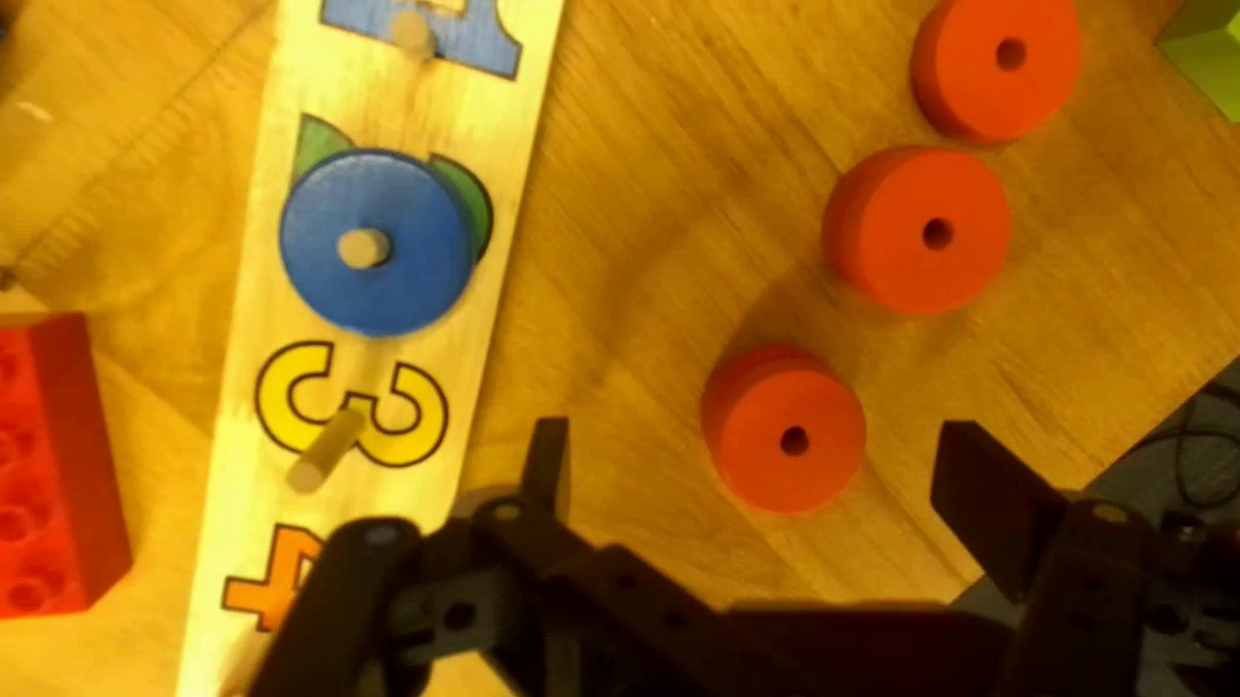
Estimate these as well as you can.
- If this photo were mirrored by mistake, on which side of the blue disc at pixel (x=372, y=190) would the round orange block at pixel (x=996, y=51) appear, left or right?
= left
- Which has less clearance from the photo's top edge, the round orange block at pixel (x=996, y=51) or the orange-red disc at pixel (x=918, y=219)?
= the round orange block
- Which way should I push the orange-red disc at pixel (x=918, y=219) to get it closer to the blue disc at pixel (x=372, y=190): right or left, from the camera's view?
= left
